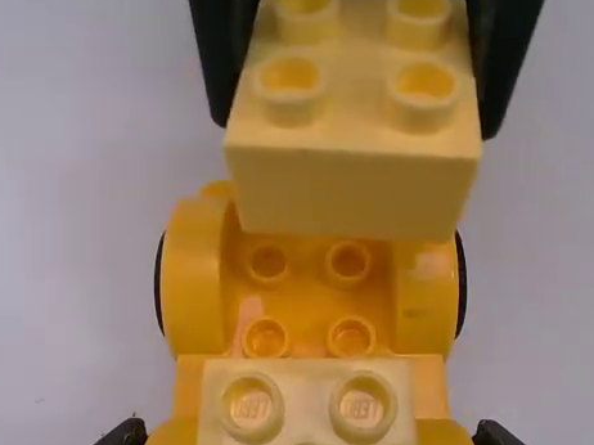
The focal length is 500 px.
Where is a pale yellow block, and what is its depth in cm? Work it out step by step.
Position in the image: (352, 140)
Edges: (233, 105), (477, 117)
Apparent size = √((477 − 233)² + (117 − 105)²) = 244 px
Real size ≈ 3.1 cm
Distance from the camera = focal length × real size ÷ apparent size = 500 × 3.1 ÷ 244 = 6.4 cm
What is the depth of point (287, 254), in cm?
10.0
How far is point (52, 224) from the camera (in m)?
0.139
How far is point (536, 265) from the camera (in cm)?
12.6
